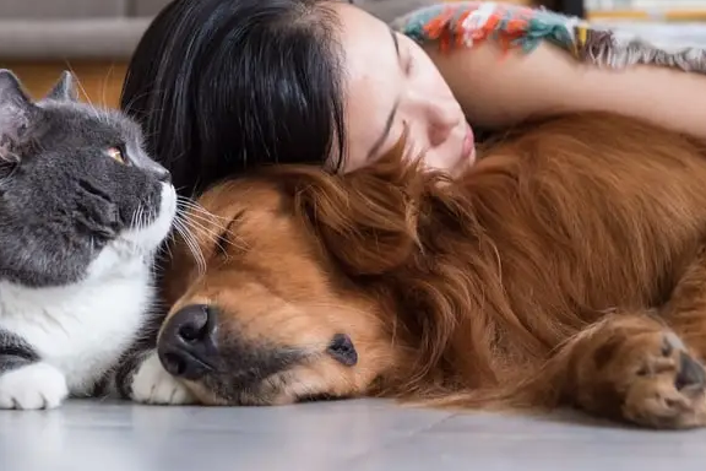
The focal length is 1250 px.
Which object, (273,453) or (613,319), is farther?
(613,319)

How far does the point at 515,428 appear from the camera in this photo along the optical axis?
1023 millimetres

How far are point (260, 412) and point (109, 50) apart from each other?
5.76 ft

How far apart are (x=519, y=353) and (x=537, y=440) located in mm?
310

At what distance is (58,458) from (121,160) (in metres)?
0.43

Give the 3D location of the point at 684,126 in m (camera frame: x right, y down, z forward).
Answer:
(0.38, -0.13, 1.44)

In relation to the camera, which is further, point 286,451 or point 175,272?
point 175,272

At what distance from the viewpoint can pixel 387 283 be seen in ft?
4.30

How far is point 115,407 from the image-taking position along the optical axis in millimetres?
1204

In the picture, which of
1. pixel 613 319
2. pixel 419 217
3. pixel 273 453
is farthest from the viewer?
pixel 419 217

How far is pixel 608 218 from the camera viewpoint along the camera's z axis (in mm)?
1284

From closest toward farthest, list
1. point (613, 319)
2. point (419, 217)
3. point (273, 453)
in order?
point (273, 453), point (613, 319), point (419, 217)

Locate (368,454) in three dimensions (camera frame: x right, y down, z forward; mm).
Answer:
(11, 158, 904)

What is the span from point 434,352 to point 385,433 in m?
0.27

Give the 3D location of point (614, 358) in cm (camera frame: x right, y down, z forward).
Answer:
(22, 10, 103)

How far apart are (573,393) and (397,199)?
0.30 m

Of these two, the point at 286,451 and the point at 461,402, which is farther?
the point at 461,402

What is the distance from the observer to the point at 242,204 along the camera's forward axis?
51.9 inches

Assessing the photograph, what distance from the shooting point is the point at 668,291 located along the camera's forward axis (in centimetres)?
126

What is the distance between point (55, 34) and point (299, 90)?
1.55 meters

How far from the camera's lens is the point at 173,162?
58.1 inches

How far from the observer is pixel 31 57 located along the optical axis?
111 inches

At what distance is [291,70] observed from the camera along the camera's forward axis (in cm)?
139
